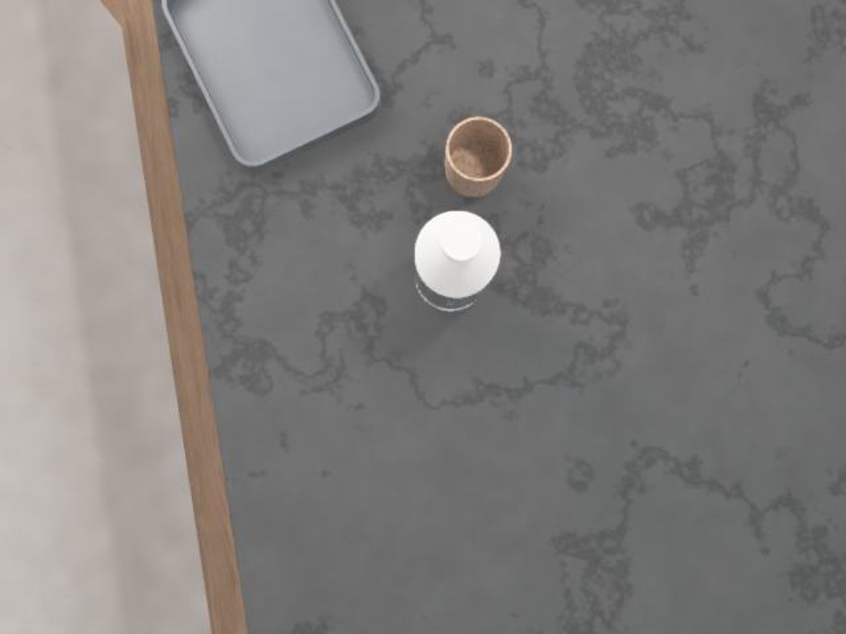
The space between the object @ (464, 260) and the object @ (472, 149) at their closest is 4.3 cm.
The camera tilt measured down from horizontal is 84°.
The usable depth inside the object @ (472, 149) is 5.9 cm.
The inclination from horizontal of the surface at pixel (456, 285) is 58°.
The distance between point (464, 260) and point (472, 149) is 21.6 cm.
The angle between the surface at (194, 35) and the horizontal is 0°.
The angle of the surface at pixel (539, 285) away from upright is 90°.
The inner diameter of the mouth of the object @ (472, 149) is 5.4 cm.
